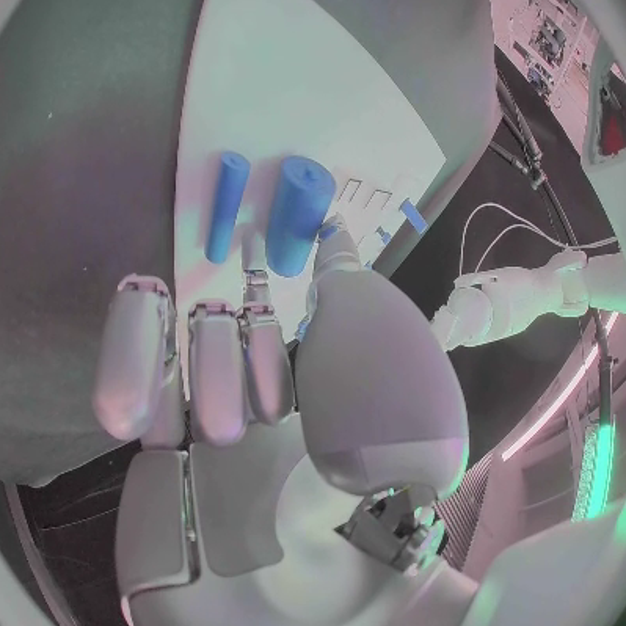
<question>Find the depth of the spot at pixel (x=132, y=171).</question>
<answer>The spot at pixel (x=132, y=171) appears at a camera distance of 5.9 cm.</answer>
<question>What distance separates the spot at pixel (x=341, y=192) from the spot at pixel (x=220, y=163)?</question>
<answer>In the real scene, the spot at pixel (x=341, y=192) and the spot at pixel (x=220, y=163) are separated by 9.7 cm, point to point.</answer>
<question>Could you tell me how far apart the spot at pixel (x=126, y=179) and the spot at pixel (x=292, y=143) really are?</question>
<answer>The distance of the spot at pixel (x=126, y=179) from the spot at pixel (x=292, y=143) is about 8.5 cm.</answer>
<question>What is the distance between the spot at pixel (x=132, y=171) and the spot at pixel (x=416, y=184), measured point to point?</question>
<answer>The spot at pixel (x=416, y=184) lies at a distance from the spot at pixel (x=132, y=171) of about 32.0 cm.</answer>
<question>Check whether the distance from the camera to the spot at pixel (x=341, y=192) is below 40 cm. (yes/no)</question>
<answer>yes</answer>
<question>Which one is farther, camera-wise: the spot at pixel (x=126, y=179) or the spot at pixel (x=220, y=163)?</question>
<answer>In this photo, of the spot at pixel (x=126, y=179) and the spot at pixel (x=220, y=163), the more distant one is the spot at pixel (x=220, y=163).</answer>
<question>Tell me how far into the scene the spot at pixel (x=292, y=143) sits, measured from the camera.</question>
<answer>The depth of the spot at pixel (x=292, y=143) is 10.0 cm.</answer>
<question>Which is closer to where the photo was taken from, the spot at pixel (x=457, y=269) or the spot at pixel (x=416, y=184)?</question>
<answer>Comparing the spot at pixel (x=457, y=269) with the spot at pixel (x=416, y=184), the nearer to the camera is the spot at pixel (x=416, y=184).</answer>
